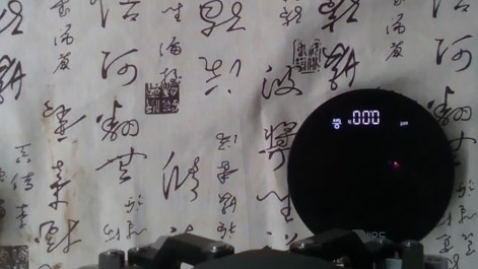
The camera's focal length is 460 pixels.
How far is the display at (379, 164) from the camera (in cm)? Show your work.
Real size ≈ 14.4 cm
Endpoints: (290, 155), (453, 172)
Size in the image = √((453 - 290)² + (172 - 155)²) = 164 px
Depth = focal length · real size / size in the image = 460 · 14.4 / 164 = 40.4 cm
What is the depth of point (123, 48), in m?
0.416
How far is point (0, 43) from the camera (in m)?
0.415
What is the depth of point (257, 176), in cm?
41.9
